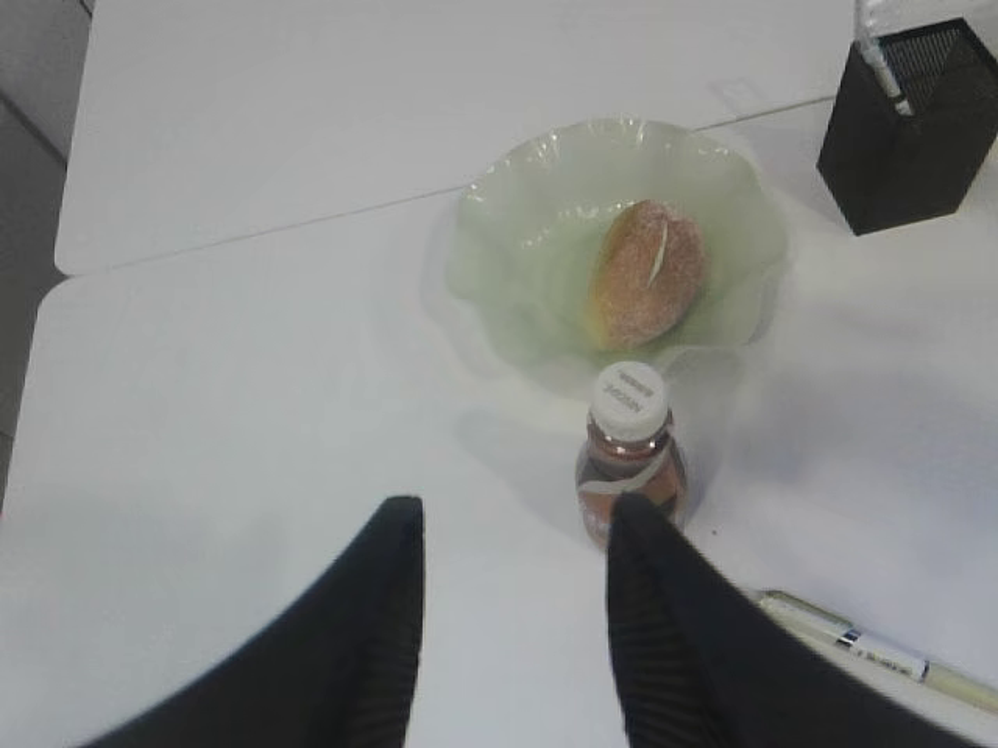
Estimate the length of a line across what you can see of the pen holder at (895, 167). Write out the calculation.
True size ≈ 12.4 cm
Edge pixels: (889, 36), (931, 217)
Apparent size = sqrt((931 - 889)^2 + (217 - 36)^2) = 186 px
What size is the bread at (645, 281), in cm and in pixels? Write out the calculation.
True size ≈ 9.6 cm
Edge pixels: (622, 348), (672, 208)
Apparent size = sqrt((672 - 622)^2 + (348 - 208)^2) = 149 px
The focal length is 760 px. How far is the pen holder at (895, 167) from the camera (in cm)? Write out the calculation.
Depth = focal length * true size / apparent size = 760 * 12.4 / 186 = 50.7 cm
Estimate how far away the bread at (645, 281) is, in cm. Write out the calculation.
Depth = focal length * true size / apparent size = 760 * 9.6 / 149 = 49.0 cm
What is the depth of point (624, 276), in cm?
47.1
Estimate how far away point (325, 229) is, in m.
0.61
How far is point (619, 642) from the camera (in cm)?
10.9
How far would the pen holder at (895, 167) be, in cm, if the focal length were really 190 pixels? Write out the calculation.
Depth = focal length * true size / apparent size = 190 * 12.4 / 186 = 12.7 cm
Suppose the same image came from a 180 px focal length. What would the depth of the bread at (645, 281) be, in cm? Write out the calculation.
Depth = focal length * true size / apparent size = 180 * 9.6 / 149 = 11.6 cm
